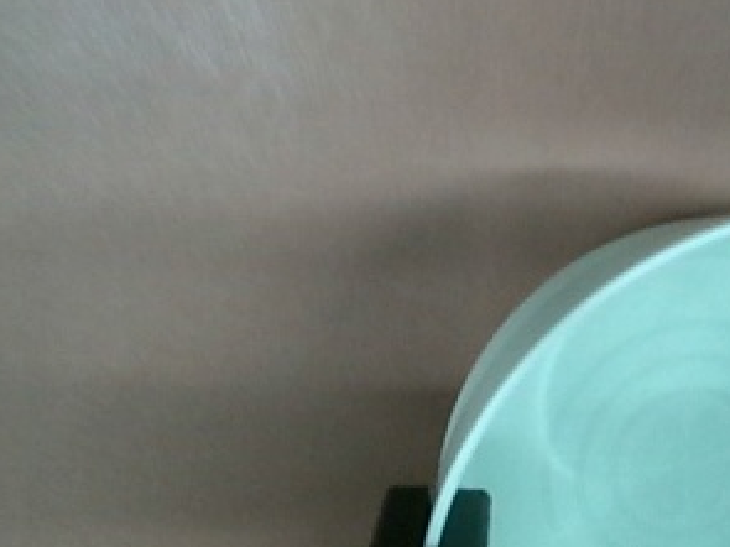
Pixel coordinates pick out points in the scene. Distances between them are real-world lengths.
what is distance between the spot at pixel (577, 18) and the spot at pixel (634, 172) around 3.2 centimetres
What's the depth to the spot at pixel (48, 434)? around 21.5 centimetres
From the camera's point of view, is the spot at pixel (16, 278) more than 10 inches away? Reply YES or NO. NO
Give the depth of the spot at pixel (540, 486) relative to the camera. around 18.9 centimetres
